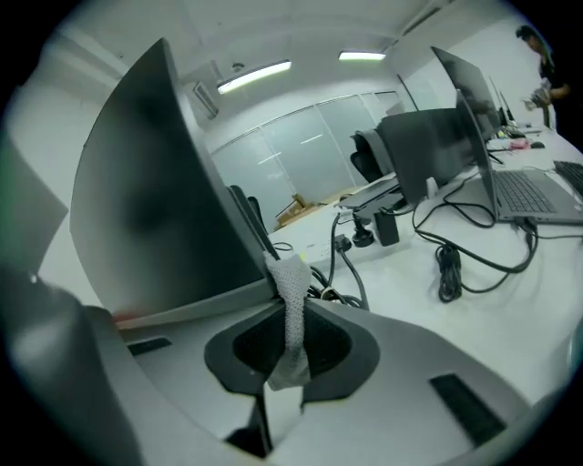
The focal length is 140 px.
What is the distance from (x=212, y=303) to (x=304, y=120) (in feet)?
10.343

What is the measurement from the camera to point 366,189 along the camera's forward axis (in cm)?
67.8

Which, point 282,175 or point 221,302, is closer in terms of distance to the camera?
point 221,302

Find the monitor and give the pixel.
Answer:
(155, 208)

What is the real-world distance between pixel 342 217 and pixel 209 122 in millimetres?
3233

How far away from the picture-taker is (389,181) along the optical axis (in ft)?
1.966

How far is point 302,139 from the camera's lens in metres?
2.367

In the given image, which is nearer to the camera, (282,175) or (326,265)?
(326,265)

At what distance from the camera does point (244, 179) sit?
2434 millimetres

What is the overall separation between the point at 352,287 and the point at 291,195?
8.161ft

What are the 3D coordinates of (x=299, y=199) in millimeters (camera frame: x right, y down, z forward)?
(95, -559, 2362)

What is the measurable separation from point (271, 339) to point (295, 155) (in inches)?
110.34

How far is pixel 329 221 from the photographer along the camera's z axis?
0.593m

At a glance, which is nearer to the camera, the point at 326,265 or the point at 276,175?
the point at 326,265

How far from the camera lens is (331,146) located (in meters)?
2.441

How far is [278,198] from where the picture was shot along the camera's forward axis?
257.1 cm

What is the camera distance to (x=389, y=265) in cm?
20.1

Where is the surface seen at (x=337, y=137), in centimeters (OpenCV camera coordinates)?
(88.4, -190.6, 241.2)
